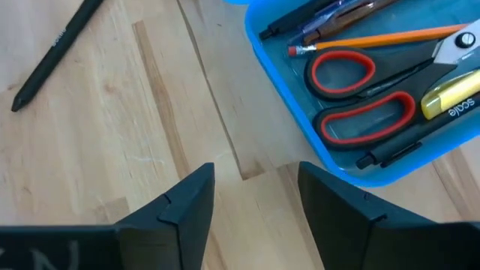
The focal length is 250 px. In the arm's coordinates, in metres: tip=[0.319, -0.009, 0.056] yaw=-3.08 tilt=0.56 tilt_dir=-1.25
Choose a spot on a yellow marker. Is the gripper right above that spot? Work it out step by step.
Yellow marker: at (450, 95)
Spot straight below the gripper: (268, 178)
Gap right in the image: about 0.112 m
Gap up in the image: about 0.050 m
Image right, in the arm's axes = (cos(yaw), sin(yaw)) = (cos(-3.08), sin(-3.08)) = (-0.998, -0.062)
Image up, in the arm's axes = (-sin(yaw), cos(yaw)) = (0.062, -0.998)
Move = gap right * image right + gap up * image up = 0.112 * (-0.998, -0.062) + 0.050 * (0.062, -0.998) = (-0.109, -0.057) m
Target = tip + move = (0.319, -0.009) + (-0.109, -0.057) = (0.210, -0.066) m
Distance to move = sqrt((-0.109)^2 + (-0.057)^2) = 0.123 m
Lined up (within 0.02 m)? 0.123 >= 0.02, so no
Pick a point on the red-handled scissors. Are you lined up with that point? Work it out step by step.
Red-handled scissors: at (367, 93)
Spot straight below the gripper: (268, 178)
Gap right in the image: about 0.069 m
Gap up in the image: about 0.057 m
Image right, in the arm's axes = (cos(yaw), sin(yaw)) = (cos(-3.08), sin(-3.08)) = (-0.998, -0.062)
Image up, in the arm's axes = (-sin(yaw), cos(yaw)) = (0.062, -0.998)
Move = gap right * image right + gap up * image up = 0.069 * (-0.998, -0.062) + 0.057 * (0.062, -0.998) = (-0.065, -0.061) m
Target = tip + move = (0.319, -0.009) + (-0.065, -0.061) = (0.254, -0.070) m
Distance to move = sqrt((-0.065)^2 + (-0.061)^2) = 0.089 m
Lined up (within 0.02 m)? 0.089 >= 0.02, so no
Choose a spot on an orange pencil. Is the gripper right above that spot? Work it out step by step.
Orange pencil: at (371, 37)
Spot straight below the gripper: (268, 178)
Gap right in the image: about 0.074 m
Gap up in the image: about 0.097 m
Image right, in the arm's axes = (cos(yaw), sin(yaw)) = (cos(-3.08), sin(-3.08)) = (-0.998, -0.062)
Image up, in the arm's axes = (-sin(yaw), cos(yaw)) = (0.062, -0.998)
Move = gap right * image right + gap up * image up = 0.074 * (-0.998, -0.062) + 0.097 * (0.062, -0.998) = (-0.068, -0.101) m
Target = tip + move = (0.319, -0.009) + (-0.068, -0.101) = (0.251, -0.110) m
Distance to move = sqrt((-0.068)^2 + (-0.101)^2) = 0.122 m
Lined up (within 0.02 m)? 0.122 >= 0.02, so no
